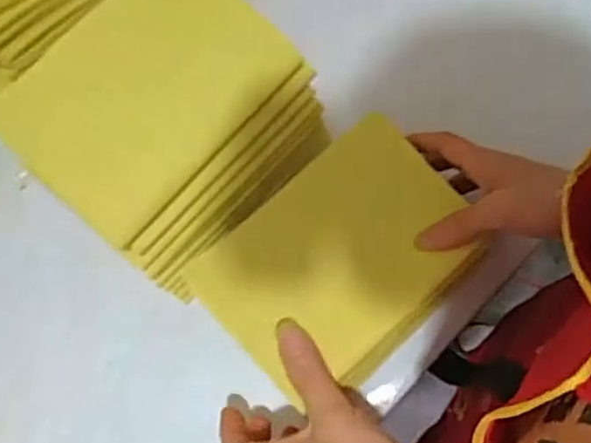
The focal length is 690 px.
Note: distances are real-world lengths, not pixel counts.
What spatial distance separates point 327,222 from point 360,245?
0.025 meters

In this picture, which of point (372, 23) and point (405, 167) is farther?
point (372, 23)

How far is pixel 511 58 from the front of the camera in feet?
1.785

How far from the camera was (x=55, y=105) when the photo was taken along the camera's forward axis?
41.1cm

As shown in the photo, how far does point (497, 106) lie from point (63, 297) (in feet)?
1.197

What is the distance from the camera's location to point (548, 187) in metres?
0.390

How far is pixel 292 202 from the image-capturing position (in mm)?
430

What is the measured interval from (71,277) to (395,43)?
0.311 metres

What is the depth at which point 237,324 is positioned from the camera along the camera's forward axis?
41.7 cm

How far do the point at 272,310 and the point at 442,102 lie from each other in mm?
255

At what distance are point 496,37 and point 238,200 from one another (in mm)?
259

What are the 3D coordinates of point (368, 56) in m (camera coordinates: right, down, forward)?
(0.061, -0.138, 0.566)

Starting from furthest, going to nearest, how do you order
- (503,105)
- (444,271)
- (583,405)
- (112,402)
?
(503,105) → (112,402) → (444,271) → (583,405)

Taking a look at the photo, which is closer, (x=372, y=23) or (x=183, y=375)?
(x=183, y=375)

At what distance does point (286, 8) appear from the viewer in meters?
0.563

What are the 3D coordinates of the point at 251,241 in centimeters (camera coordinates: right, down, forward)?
(-2.6, 1.2, 42.1)

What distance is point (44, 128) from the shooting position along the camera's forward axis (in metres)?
0.411

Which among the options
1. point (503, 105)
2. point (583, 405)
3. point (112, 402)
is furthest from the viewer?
point (503, 105)

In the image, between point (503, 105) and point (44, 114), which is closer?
point (44, 114)

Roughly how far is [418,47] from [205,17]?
0.213 metres

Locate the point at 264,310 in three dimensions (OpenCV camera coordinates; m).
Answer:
(-0.018, 0.052, 0.412)

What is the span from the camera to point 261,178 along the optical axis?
0.454 metres

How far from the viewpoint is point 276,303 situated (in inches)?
16.22
